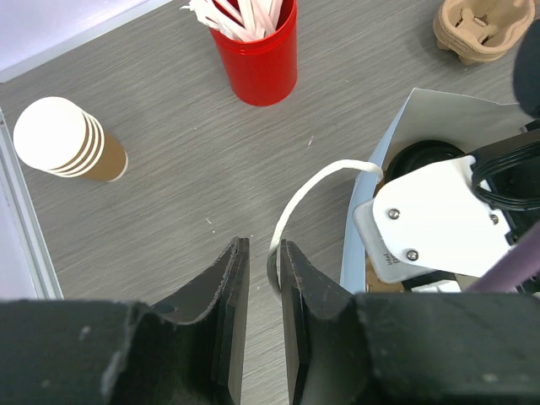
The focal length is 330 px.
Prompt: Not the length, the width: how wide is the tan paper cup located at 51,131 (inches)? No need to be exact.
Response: 3

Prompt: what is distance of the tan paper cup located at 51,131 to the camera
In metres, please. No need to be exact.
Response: 0.38

